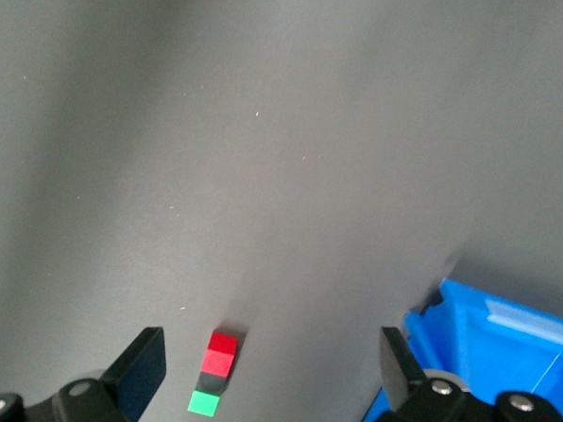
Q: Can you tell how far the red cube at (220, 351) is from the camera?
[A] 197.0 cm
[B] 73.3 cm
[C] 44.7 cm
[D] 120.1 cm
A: C
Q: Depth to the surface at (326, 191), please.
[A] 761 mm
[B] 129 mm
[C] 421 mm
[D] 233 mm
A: C
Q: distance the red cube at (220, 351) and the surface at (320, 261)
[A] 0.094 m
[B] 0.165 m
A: B
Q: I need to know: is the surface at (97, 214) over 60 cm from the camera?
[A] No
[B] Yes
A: A
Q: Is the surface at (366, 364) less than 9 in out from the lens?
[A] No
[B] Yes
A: A
